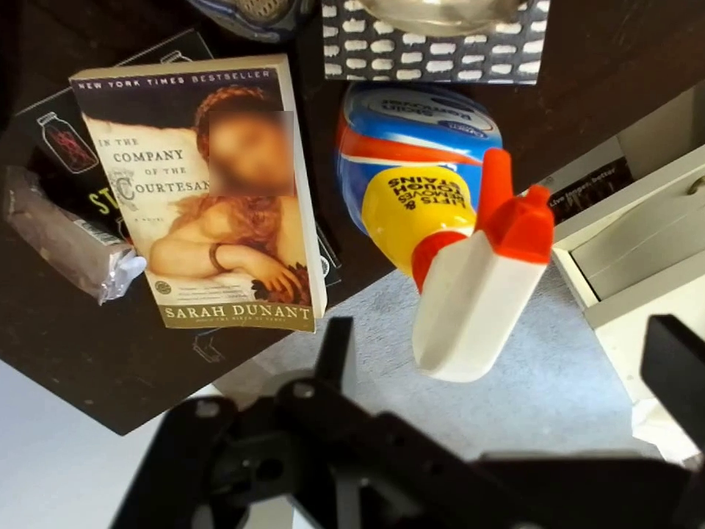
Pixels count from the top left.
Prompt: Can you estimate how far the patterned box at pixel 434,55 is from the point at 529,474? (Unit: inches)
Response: About 8.9 inches

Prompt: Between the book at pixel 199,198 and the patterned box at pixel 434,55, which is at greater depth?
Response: The book

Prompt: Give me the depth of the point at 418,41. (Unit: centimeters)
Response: About 26.3 centimeters

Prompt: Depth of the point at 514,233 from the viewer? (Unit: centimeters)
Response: About 16.8 centimeters

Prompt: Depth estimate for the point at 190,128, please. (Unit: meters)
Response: About 0.362 meters

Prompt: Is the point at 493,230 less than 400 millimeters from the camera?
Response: Yes

